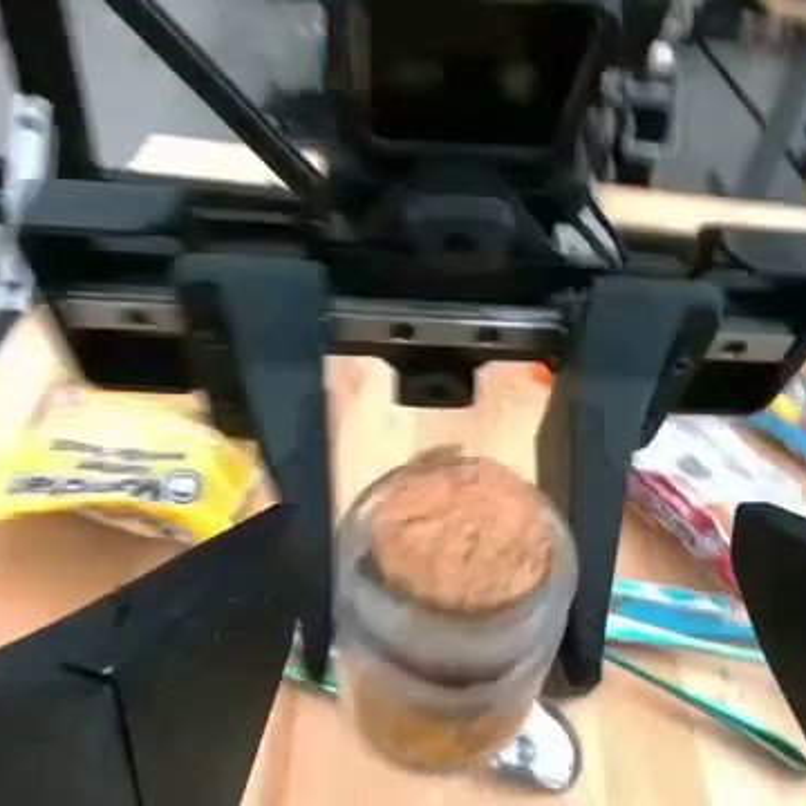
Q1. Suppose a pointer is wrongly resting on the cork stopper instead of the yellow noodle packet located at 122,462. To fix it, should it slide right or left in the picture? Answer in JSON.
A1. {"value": "left"}

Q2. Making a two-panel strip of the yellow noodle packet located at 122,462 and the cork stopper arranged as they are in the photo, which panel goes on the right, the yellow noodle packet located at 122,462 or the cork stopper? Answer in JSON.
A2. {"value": "the cork stopper"}

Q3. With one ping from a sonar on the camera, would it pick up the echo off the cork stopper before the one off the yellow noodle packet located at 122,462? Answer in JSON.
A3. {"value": "yes"}

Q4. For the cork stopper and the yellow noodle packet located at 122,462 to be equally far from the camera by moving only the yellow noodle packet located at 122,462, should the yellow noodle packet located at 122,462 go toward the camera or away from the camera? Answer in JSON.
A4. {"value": "toward the camera"}

